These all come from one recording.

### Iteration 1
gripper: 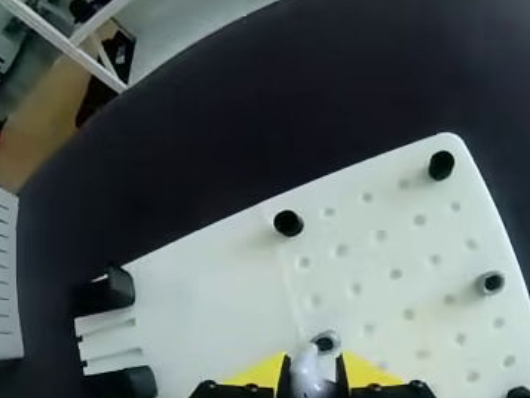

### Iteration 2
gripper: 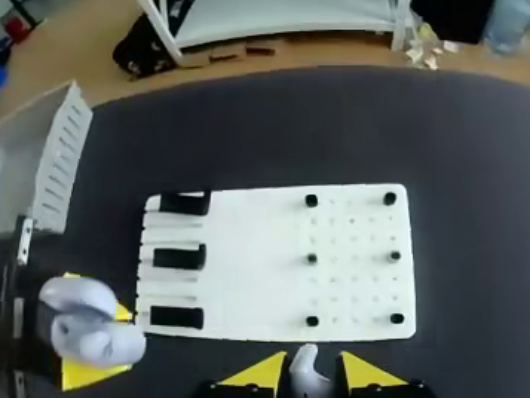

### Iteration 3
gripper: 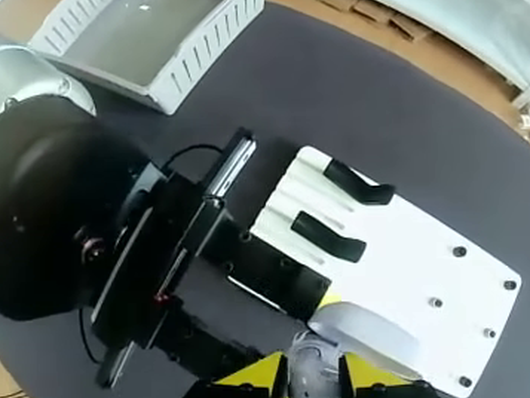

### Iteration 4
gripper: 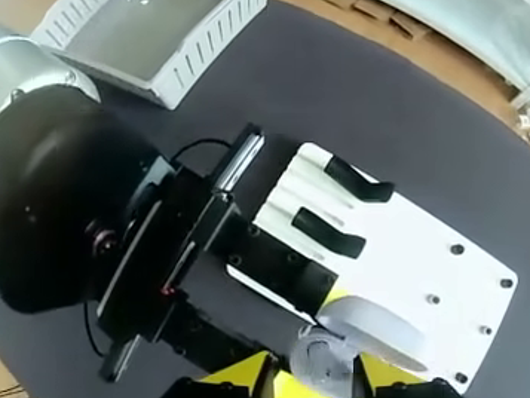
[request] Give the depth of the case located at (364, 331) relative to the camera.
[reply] about 94 mm
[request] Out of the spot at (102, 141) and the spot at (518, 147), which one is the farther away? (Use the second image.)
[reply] the spot at (102, 141)
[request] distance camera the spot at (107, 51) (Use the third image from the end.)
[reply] about 1883 mm
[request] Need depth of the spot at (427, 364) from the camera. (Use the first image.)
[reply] about 114 mm
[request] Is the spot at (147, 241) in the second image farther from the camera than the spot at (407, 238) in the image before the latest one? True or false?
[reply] true
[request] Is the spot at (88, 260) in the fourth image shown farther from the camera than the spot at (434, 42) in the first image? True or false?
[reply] false
